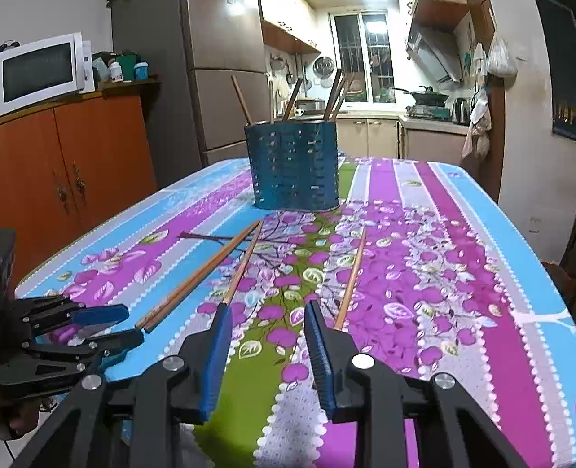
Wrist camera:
Seen from the camera, the surface at column 344, row 54 lies at a depth of 305.7 centimetres.
The surface at column 309, row 82 has a depth from the camera of 326.0 centimetres.
Looking through the camera, the surface at column 353, row 364 is about 7.6 centimetres away.
The camera's distance to the surface at column 89, row 227 comes out to 81.3 centimetres.
A string stretched from the surface at column 89, row 227 to the surface at column 309, row 82 would measure 331.6 centimetres.
Measured from the camera, the surface at column 389, row 254 is 30.2 centimetres away.
